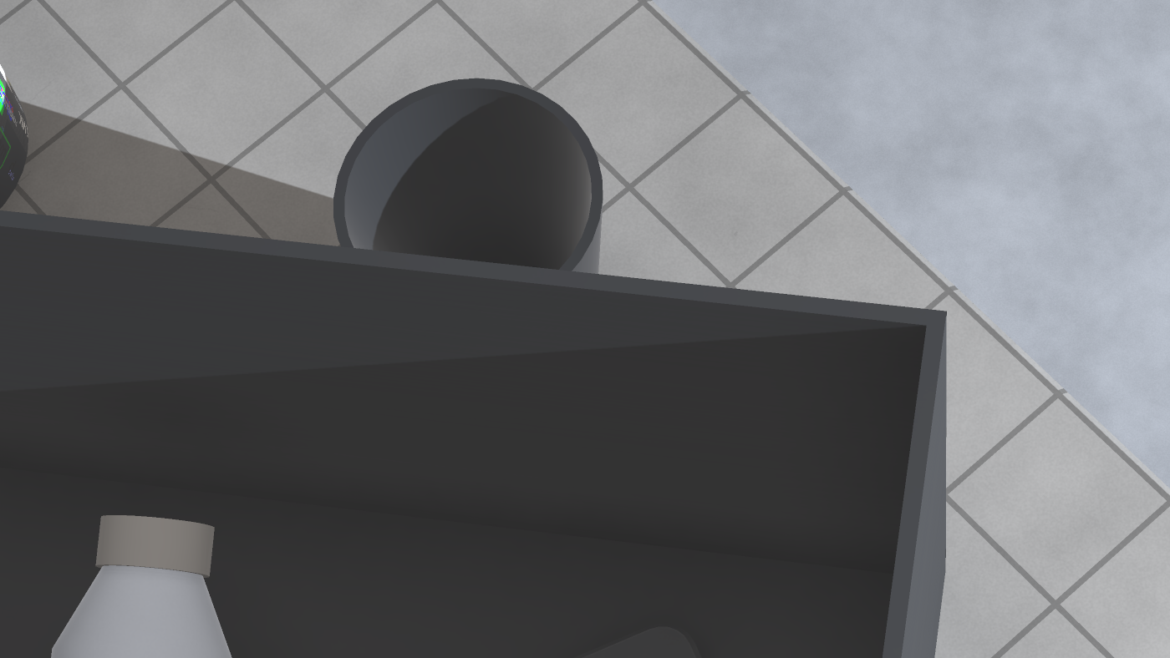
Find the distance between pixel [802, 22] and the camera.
201.4 cm
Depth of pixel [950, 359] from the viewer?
93.6 cm
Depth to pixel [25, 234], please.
79.2 cm
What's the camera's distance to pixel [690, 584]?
91.3 cm
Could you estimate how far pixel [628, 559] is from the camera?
91.7 cm
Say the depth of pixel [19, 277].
81.7 cm
